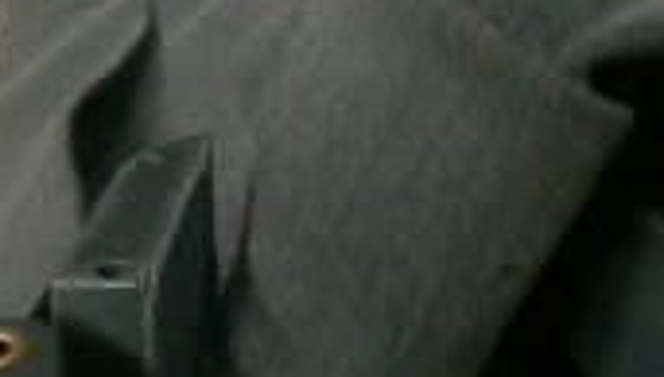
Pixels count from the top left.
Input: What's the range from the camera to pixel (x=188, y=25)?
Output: 25.3 cm
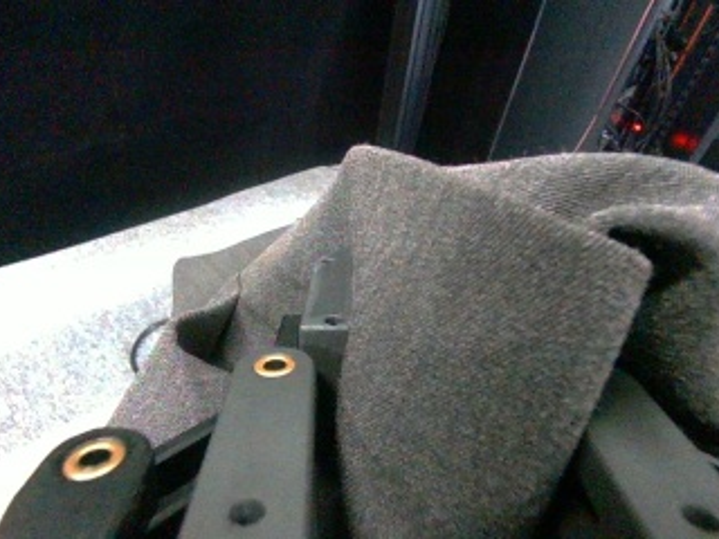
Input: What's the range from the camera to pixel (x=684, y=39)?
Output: 152.7 cm
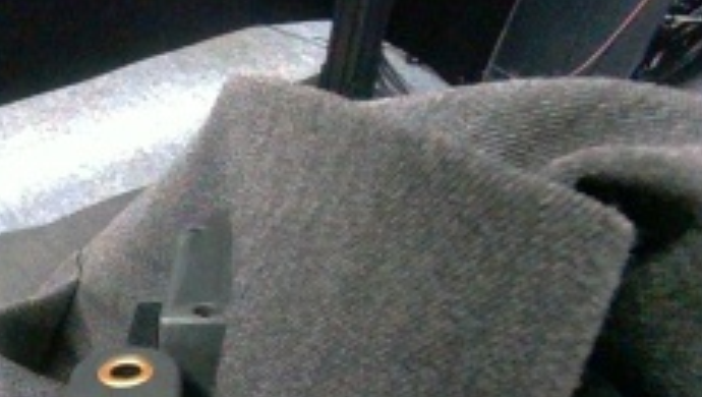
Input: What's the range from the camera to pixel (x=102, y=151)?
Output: 123.1 cm
